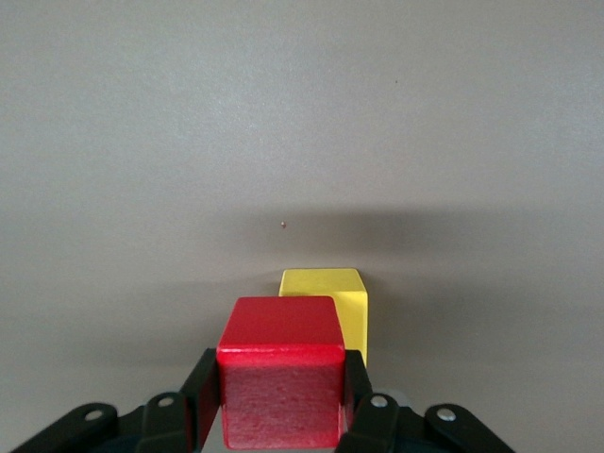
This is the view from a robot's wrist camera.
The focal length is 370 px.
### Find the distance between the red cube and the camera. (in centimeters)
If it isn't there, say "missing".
15.0 cm

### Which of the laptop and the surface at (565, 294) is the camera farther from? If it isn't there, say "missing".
missing

